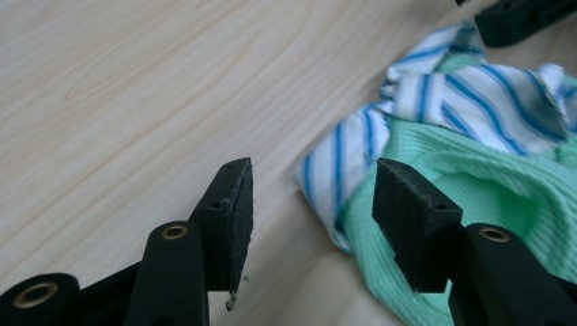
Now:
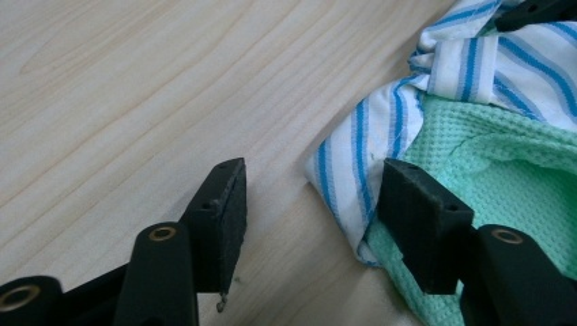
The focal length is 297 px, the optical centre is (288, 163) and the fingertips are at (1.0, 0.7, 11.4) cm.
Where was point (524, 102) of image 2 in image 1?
[463, 124]
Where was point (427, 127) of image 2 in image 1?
[392, 143]
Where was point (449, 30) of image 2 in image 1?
[410, 67]
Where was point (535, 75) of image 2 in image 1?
[471, 104]
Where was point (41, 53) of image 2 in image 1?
[81, 83]
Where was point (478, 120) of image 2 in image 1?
[429, 138]
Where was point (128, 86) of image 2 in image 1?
[151, 110]
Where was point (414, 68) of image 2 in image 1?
[382, 96]
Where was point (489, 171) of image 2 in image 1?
[440, 181]
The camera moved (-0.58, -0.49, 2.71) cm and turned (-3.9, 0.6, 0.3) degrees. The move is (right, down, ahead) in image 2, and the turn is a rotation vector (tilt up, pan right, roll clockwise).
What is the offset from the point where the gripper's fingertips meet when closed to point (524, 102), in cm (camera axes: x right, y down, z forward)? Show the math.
Match in image 1: (463, 124)
Lens distortion: small
With the camera's turn undone = (463, 124) rotated by (3.9, -0.6, -0.3) degrees = (461, 103)
Parallax in x = 461 - 524 = -63 px
Pixels from centre = 461 - 288 = 173 px
Depth = (focal length * move right - pixels from centre * move ahead) / parallax = (297 * (-0.58) - 173 * 2.71) / (-63) = (-172.26 - 468.83) / (-63) = -641.09 / (-63) = 10.2 cm
Right of the camera = (x - centre x) * depth / focal length = (524 - 288) * 10.2 / 297 = 8.1 cm
Down from the camera = (y - centre y) * depth / focal length = (102 - 163) * 10.2 / 297 = -2.1 cm
From the fingertips = (right, down, depth) - fingertips = (8.1, -2.1, 10.2) - (1.0, 0.7, 11.4) = (7.1, -2.8, -1.2) cm
If I closed now, would that point be between the fingertips? no
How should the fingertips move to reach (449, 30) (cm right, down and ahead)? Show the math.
Match in image 1: (410, 67)
Lens distortion: small
With the camera's turn undone = (410, 67) rotated by (3.9, -0.6, -0.3) degrees = (409, 44)
Parallax in x = 409 - 449 = -40 px
Pixels from centre = 409 - 288 = 121 px
Depth = (focal length * move right - pixels from centre * move ahead) / parallax = (297 * (-0.58) - 121 * 2.71) / (-40) = (-172.26 - 327.91) / (-40) = -500.17 / (-40) = 12.5 cm
Right of the camera: about 6.9 cm
Down from the camera: about -5.7 cm
From the fingertips = (right, down, depth) - fingertips = (6.9, -5.7, 12.5) - (1.0, 0.7, 11.4) = (5.9, -6.4, 1.1) cm
If I closed now, would that point be between the fingertips? no
